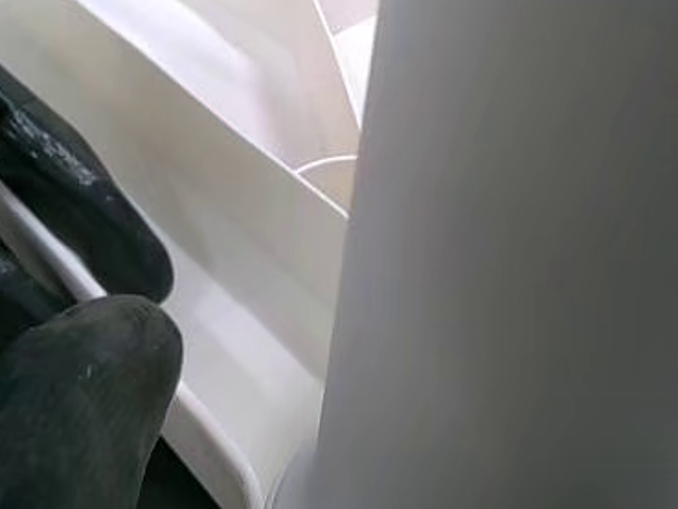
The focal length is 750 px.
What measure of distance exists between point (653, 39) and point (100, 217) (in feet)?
0.468

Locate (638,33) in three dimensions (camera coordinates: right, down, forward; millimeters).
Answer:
(19, -14, 47)

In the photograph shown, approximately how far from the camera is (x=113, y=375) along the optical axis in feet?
0.246

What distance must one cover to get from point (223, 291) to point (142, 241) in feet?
0.138

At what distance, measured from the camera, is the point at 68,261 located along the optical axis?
17.1cm

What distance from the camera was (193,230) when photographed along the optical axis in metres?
0.216

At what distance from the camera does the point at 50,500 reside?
0.061 meters

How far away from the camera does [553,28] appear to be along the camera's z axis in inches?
2.00

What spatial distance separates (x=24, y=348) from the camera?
0.076 m

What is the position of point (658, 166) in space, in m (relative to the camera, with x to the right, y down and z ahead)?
(0.020, -0.006, 0.048)

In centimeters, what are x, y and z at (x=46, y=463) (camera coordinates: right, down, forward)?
(-2.4, 1.7, 6.2)

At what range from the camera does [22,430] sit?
0.063 m

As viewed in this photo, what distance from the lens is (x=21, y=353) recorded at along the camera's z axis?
0.074 m

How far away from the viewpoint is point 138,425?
77 mm

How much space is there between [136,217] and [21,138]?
0.105ft
